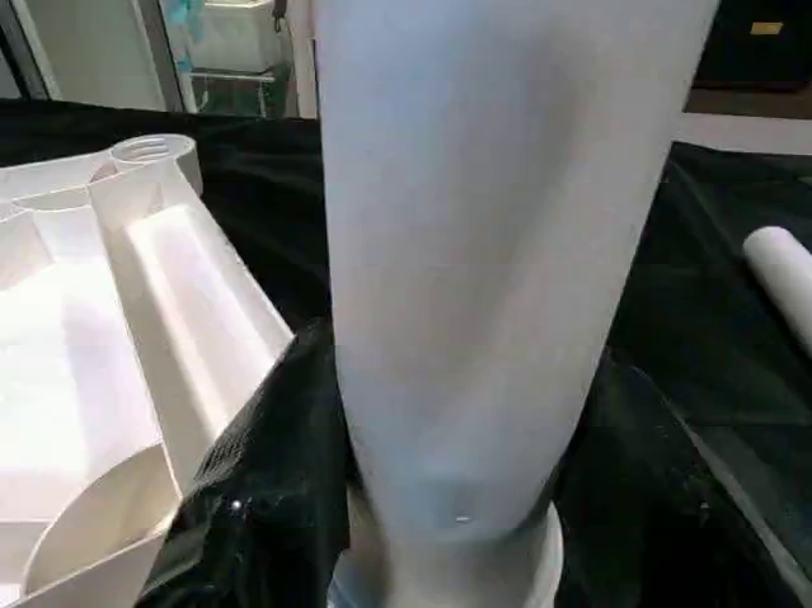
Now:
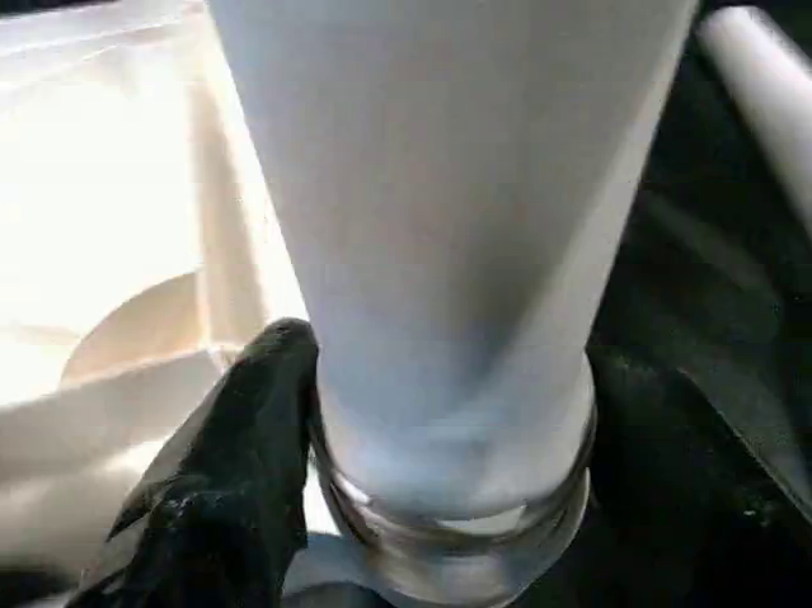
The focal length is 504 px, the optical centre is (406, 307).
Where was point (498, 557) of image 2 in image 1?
out of view
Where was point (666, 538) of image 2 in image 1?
on the gripper
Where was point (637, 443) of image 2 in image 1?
on the gripper
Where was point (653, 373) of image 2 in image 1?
on the gripper
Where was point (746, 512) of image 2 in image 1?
on the gripper
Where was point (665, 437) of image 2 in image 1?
on the gripper
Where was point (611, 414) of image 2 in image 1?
on the gripper
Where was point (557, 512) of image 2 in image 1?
on the gripper
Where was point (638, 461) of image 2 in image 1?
on the gripper
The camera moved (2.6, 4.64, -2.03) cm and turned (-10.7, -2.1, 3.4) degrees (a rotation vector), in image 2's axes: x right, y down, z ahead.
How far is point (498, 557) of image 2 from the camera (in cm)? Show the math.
Match in image 1: out of view, so can't triangulate
Estimated depth ≈ 8.5 cm
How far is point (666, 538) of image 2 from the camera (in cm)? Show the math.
Match in image 1: it moves with the camera, so can't triangulate
Estimated depth ≈ 7.1 cm
